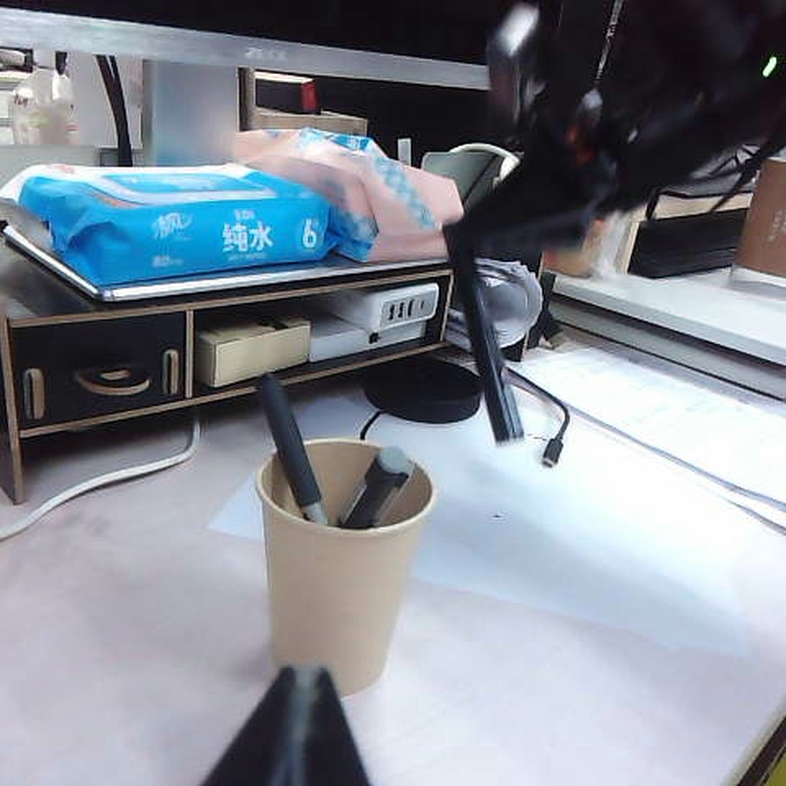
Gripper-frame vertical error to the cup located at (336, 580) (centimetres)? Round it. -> Down 13 cm
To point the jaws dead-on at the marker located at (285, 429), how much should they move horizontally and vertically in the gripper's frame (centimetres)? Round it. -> Left 3 cm, down 8 cm
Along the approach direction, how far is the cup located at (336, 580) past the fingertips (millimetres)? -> Roughly 157 mm
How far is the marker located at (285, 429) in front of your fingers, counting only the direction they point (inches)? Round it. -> Roughly 7 in
